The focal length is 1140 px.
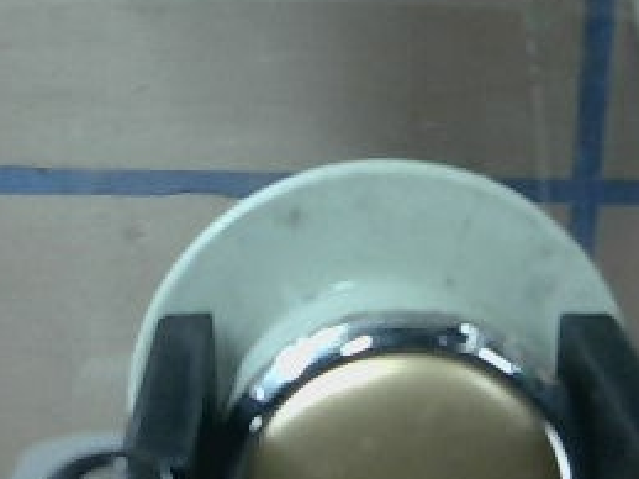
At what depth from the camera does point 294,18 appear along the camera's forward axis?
1.194 ft

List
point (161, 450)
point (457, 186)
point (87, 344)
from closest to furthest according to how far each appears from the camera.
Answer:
point (161, 450) < point (457, 186) < point (87, 344)

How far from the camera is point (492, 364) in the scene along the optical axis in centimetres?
13.5

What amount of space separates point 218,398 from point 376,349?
25 mm

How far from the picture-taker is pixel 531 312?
0.512 ft

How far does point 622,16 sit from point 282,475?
0.882 feet

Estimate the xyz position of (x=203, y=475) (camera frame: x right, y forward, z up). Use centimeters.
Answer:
(-1.3, 13.6, -2.7)

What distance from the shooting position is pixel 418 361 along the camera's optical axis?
0.14 m

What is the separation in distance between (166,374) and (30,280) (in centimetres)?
27.2

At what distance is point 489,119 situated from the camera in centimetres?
37.7

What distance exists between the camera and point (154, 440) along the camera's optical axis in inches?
4.99

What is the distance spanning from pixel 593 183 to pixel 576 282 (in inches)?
9.31

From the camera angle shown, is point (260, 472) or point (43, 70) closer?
point (260, 472)

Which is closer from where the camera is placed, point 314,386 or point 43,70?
point 314,386

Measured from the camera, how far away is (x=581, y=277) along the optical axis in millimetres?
158

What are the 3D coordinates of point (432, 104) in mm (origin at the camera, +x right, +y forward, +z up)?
(37, 375, 44)

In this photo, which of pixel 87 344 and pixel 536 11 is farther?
pixel 87 344

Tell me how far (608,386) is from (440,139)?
249mm

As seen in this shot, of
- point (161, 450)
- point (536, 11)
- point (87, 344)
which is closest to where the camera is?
point (161, 450)

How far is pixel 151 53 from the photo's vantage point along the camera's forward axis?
368 millimetres

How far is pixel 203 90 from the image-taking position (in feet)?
1.22

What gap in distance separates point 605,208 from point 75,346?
7.46 inches

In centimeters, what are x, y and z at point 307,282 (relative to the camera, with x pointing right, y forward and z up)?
(-0.2, 15.6, -0.6)
